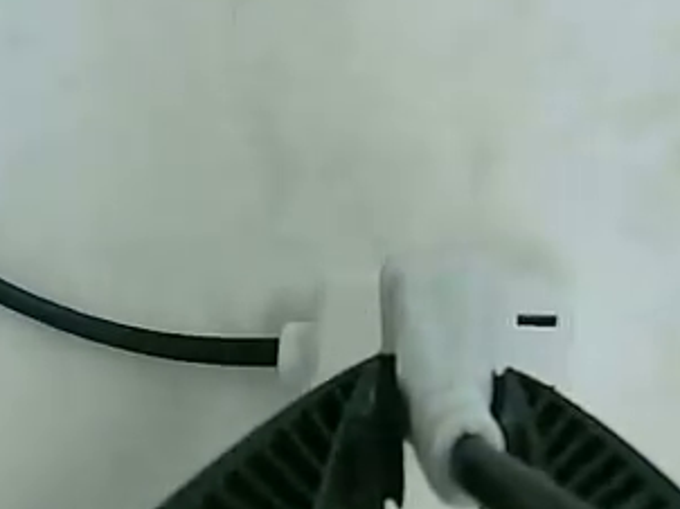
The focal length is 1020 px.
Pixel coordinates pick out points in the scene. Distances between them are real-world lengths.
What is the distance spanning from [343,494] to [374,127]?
0.377ft

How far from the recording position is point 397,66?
0.721ft

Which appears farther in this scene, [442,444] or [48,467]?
[48,467]

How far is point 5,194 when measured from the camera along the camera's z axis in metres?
0.226

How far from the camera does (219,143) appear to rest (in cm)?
22.2

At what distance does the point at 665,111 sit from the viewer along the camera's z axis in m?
0.205

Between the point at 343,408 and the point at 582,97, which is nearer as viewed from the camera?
the point at 343,408

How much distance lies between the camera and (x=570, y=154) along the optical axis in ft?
0.677

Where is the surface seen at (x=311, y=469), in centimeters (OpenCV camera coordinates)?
(-0.3, 2.4, 11.4)

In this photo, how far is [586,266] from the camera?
0.200 metres

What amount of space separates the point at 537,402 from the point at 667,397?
3.05 inches

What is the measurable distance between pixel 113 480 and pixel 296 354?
0.043 m

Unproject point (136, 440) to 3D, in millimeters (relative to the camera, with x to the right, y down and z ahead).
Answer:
(-39, 36, 206)

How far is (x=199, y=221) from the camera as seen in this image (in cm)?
21.7

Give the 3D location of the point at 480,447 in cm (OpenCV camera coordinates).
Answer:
(1.5, 2.1, 10.9)

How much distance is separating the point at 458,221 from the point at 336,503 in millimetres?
104

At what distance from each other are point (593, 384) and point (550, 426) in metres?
0.079

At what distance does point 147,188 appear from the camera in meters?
0.221

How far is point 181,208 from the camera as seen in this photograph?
0.716ft

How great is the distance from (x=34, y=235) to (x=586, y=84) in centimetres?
11.9

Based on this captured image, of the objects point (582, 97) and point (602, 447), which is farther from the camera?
point (582, 97)
